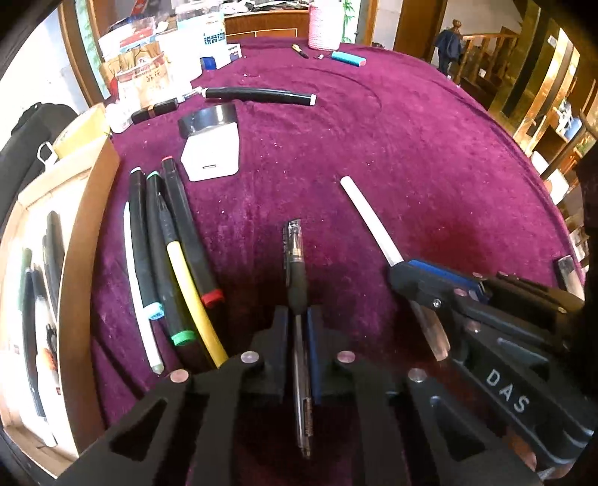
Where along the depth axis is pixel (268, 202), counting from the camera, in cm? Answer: Around 16.4 cm.
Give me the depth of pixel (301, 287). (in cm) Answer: 12.4 cm.
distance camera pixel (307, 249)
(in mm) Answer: Close to 147 mm.
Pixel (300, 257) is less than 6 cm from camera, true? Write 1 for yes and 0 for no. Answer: 0
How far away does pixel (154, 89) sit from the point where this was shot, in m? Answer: I'd estimate 0.228 m.
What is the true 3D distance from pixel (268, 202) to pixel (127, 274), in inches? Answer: Straight line: 4.6 in.
